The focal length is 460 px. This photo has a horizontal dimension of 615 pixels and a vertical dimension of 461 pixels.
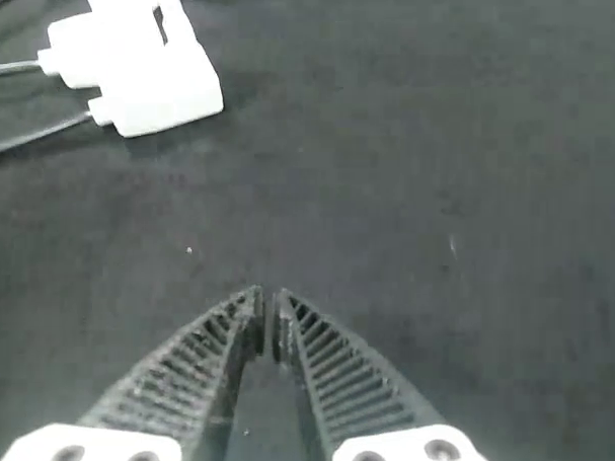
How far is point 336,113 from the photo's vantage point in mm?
213

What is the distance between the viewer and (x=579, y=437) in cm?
15.8

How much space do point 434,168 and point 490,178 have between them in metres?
0.024

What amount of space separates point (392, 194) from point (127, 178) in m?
0.113

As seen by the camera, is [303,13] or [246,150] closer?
[246,150]

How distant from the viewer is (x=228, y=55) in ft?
0.745

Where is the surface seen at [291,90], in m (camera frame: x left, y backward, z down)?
(0.008, -0.218, -0.067)

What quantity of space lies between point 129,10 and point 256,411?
0.188 meters

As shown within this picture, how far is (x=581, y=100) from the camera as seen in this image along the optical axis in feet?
0.719

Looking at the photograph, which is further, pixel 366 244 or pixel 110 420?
pixel 366 244

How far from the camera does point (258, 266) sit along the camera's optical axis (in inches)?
7.07

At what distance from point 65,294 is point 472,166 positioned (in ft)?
0.570

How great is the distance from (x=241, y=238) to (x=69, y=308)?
2.71 inches

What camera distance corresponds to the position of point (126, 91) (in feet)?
0.626

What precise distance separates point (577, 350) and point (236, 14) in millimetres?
217

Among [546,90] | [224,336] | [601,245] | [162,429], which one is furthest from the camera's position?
[546,90]

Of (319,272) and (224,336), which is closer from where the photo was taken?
(224,336)

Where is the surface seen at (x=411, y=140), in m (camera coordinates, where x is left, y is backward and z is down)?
(-0.047, -0.207, -0.040)

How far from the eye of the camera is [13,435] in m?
0.152

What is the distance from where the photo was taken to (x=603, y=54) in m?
0.232

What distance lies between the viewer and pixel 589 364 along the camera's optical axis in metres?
0.168

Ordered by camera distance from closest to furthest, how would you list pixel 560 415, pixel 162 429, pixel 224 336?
pixel 162 429, pixel 224 336, pixel 560 415

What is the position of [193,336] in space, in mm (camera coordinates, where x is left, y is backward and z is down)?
(26, -105, 24)
